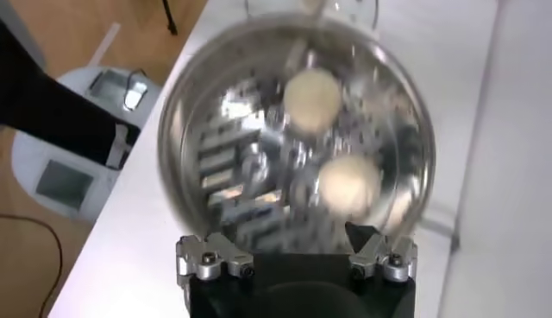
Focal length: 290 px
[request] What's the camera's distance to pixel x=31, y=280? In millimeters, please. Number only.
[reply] 1140
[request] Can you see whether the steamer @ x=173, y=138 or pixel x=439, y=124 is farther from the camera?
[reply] pixel x=439, y=124
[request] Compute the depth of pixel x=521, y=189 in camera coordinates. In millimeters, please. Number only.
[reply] 538
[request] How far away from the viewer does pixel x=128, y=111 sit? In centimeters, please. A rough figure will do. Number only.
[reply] 112
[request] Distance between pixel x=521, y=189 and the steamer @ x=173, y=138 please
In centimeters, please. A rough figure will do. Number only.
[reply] 62
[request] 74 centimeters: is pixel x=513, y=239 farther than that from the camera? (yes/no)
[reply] No
